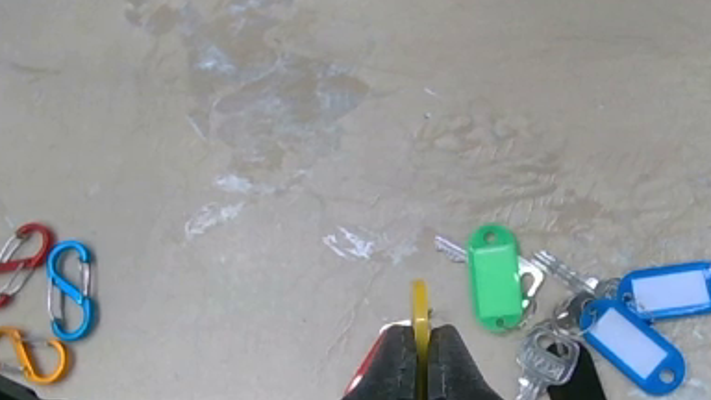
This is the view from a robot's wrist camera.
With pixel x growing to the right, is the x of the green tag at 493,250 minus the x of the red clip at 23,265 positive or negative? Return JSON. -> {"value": "positive"}
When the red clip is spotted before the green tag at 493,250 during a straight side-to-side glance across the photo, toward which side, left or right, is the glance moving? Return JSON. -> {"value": "right"}
